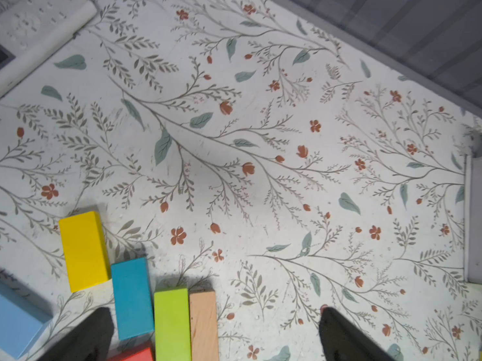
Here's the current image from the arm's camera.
If the robot pushed the tan block at [203, 338] sideways toward the yellow block at [83, 251], would it push to the left or right, as seen by the camera? Answer: Left.
When adding a border on one side to centre the yellow block at [83, 251], which side gets the border, left or right? Answer: Left.
Viewing the camera frame correctly, on which side of the gripper is the white remote, right or left? Answer: Left.
With only leftward moves allowed in the camera's view, which of the white remote or the green block at [171, 328] should be moved to close the gap between them? Answer: The green block.
After turning this image 90 degrees to the left, is the teal block at [133, 298] in the bottom or top half? Answer: Bottom.
Which way should the gripper drift, left or right, to bump into the teal block at [133, 298]? Answer: Left.
